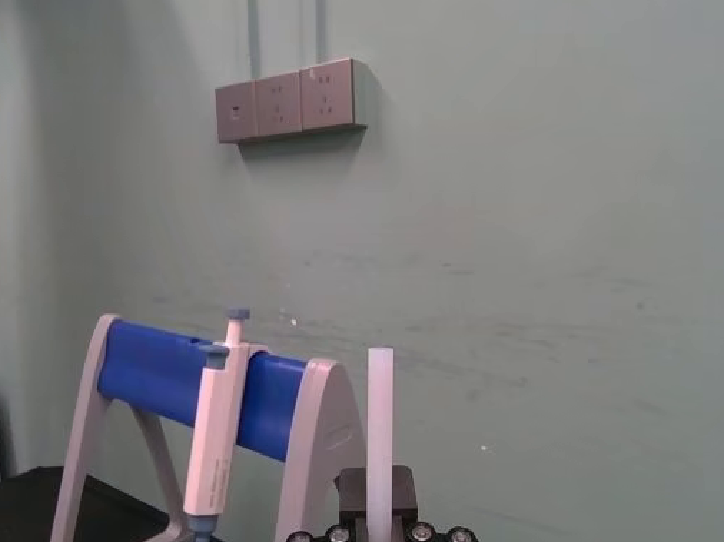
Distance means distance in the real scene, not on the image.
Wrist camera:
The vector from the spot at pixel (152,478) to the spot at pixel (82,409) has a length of 28.0 in.
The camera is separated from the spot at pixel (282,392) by 15.4 in.
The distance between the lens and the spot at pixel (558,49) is 25.2 in.
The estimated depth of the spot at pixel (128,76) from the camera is 41.3 in.
